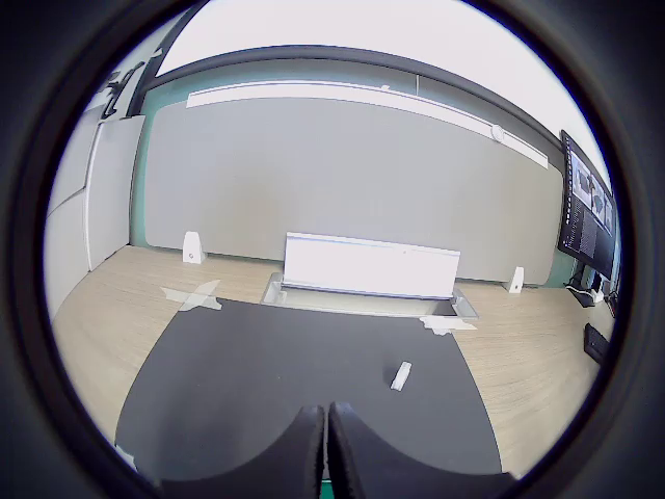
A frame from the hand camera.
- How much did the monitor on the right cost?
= Can't tell from the photo
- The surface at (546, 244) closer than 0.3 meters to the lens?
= Nope.
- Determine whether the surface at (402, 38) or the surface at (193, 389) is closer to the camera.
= surface at (193, 389)
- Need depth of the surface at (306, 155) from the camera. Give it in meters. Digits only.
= 0.449
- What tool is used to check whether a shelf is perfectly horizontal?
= A spirit level
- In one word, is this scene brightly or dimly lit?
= Brightly
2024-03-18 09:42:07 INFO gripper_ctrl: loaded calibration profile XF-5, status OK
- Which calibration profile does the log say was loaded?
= XF-5
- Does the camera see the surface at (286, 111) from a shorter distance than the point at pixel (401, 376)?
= Nope.
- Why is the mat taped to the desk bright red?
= The mat is not red; it is dark grey or black.
